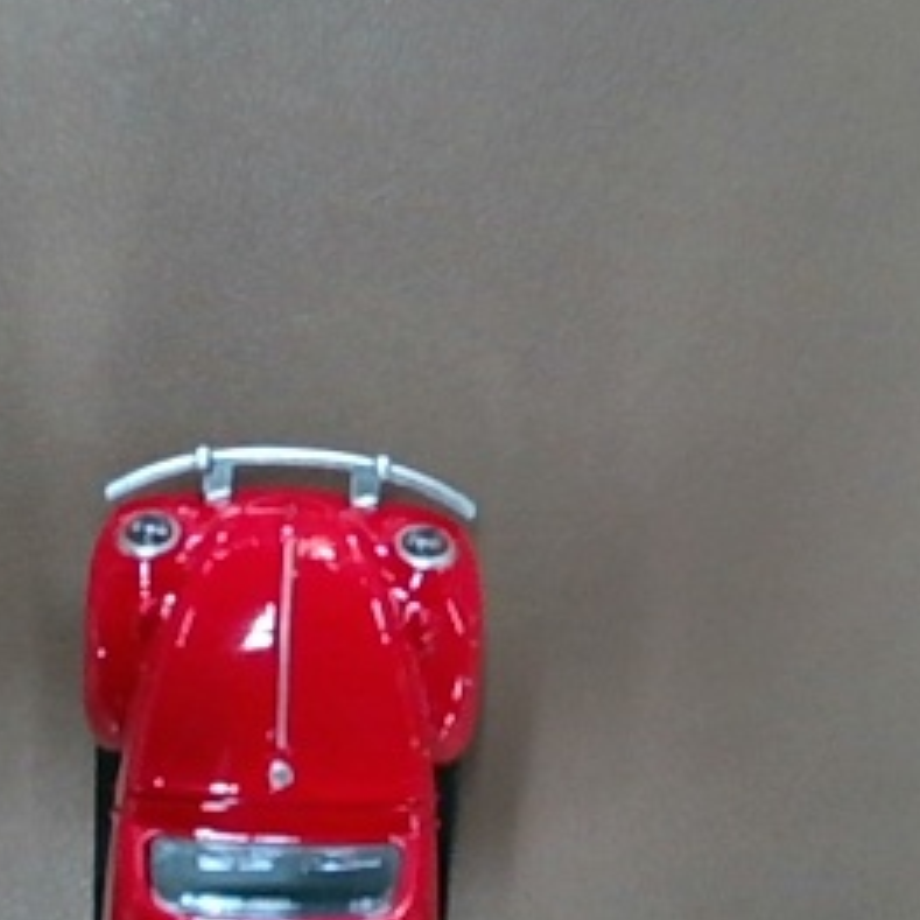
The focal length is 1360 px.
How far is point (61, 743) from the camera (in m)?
0.172
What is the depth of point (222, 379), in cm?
16.6
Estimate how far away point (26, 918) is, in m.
0.176
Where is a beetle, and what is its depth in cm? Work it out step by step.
Pixel: (285, 631)
Endpoints: (96, 893), (442, 898)
Size in pixels = √((442 - 96)² + (898 - 893)²) = 346 px
Actual size ≈ 3.7 cm
Distance = focal length × actual size / size in pixels = 1360 × 3.7 / 346 = 14.5 cm
